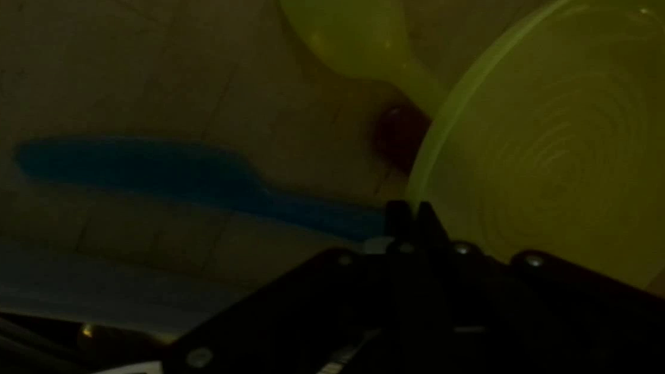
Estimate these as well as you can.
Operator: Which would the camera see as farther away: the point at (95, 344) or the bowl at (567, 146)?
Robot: the bowl at (567, 146)
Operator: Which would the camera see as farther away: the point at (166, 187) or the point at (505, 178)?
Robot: the point at (505, 178)
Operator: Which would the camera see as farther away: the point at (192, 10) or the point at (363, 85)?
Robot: the point at (363, 85)
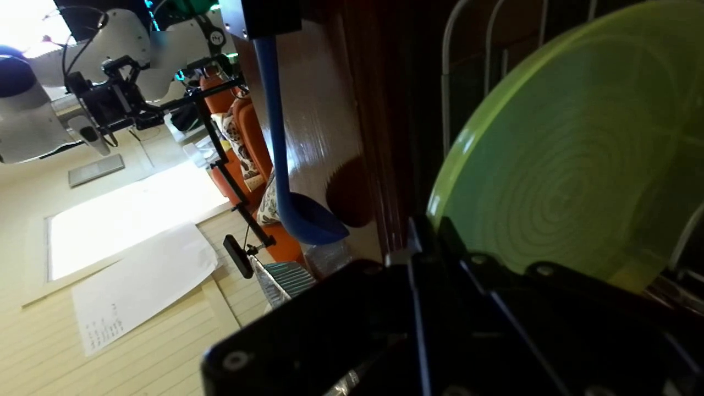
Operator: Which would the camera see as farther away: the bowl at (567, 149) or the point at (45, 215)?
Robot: the point at (45, 215)
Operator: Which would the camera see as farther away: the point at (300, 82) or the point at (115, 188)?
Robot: the point at (115, 188)
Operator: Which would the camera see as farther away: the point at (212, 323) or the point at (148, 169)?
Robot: the point at (148, 169)
